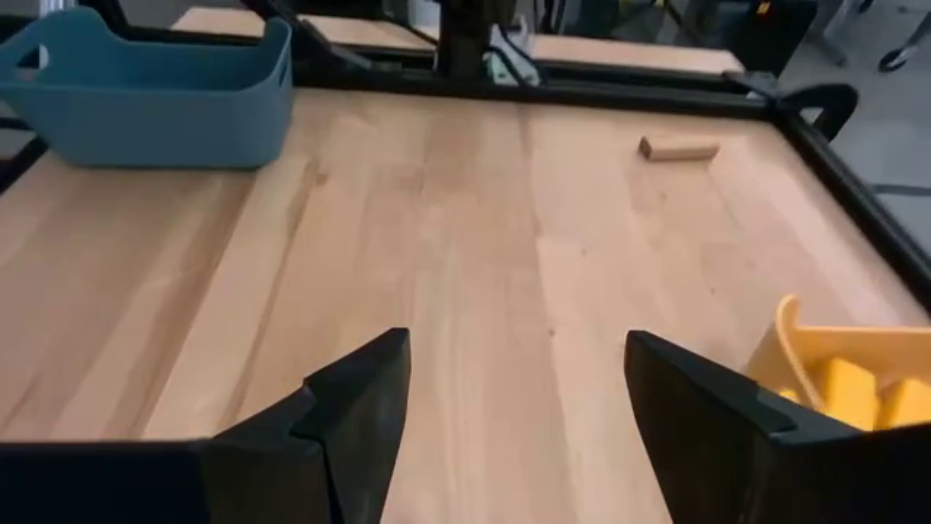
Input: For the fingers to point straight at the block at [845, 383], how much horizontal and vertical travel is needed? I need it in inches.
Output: 8.3 inches right; 4.2 inches down
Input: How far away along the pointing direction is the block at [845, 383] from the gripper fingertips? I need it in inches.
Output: 5.4 inches
